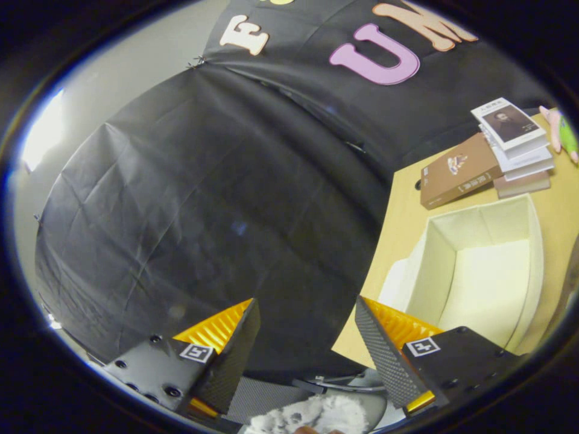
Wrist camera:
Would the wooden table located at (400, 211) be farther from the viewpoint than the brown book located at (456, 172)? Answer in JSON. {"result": true}
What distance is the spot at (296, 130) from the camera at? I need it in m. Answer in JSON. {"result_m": 0.812}
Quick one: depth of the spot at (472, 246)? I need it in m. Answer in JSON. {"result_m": 0.279}
